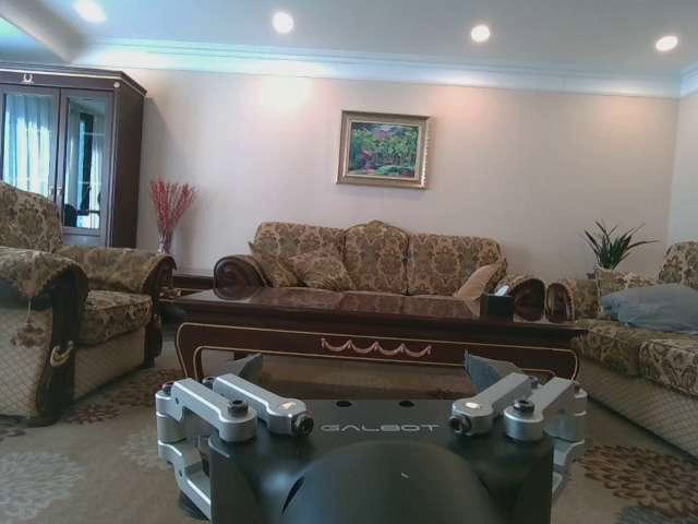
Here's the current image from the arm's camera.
### Need depth of the spot at pixel 404,186 from the camera. Reply in plain English.
As far as I can tell, the spot at pixel 404,186 is 378 cm from the camera.

### What distance separates the spot at pixel 254,99 from the camera? Reply in plain English.
The picture puts the spot at pixel 254,99 at a depth of 380 cm.

### Determine the distance from the spot at pixel 175,252 to the spot at pixel 387,36. Reply in plain English.
The vector from the spot at pixel 175,252 to the spot at pixel 387,36 has a length of 258 cm.

### depth from camera for the spot at pixel 438,178
Reply in plain English.
Relative to the camera, the spot at pixel 438,178 sits at a depth of 378 cm.

### 800 cm: is the spot at pixel 387,36 farther than that from the camera?
no

